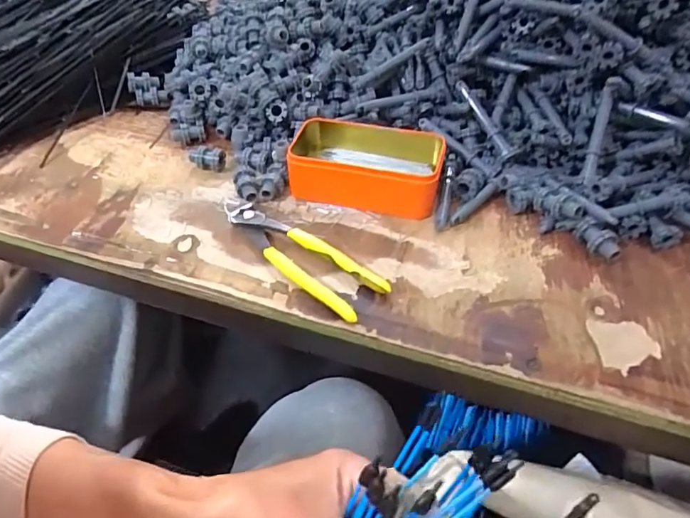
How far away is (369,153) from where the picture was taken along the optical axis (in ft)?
1.709

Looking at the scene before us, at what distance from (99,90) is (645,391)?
62.5 centimetres

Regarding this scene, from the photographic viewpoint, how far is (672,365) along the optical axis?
37.3 centimetres

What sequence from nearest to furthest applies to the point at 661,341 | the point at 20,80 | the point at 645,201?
1. the point at 661,341
2. the point at 645,201
3. the point at 20,80

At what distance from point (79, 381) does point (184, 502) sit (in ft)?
1.042

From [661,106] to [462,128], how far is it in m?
0.169

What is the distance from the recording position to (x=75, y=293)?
19.78 inches

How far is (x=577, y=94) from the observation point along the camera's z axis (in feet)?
1.630

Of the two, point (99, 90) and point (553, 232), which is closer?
point (553, 232)

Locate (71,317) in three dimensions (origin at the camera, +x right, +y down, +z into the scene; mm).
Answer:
(-279, 60, 490)

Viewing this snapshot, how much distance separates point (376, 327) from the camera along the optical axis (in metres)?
0.394

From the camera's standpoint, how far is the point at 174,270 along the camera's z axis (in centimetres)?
43.7

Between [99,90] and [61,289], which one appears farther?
[99,90]

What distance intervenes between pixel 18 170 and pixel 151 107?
17.1 centimetres

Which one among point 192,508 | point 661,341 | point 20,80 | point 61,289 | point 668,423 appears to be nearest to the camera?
point 192,508

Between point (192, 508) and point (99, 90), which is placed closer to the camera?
point (192, 508)

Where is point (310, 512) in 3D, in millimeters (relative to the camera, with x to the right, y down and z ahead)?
(-16, 118, 232)

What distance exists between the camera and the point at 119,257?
0.445m

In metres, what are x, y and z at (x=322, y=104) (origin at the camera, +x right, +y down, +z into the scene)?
(-0.025, -0.171, 0.554)

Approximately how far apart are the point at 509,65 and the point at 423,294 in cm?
26.4

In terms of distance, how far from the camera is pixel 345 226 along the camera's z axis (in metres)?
0.477

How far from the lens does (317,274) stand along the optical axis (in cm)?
43.4

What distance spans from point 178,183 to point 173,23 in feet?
0.876
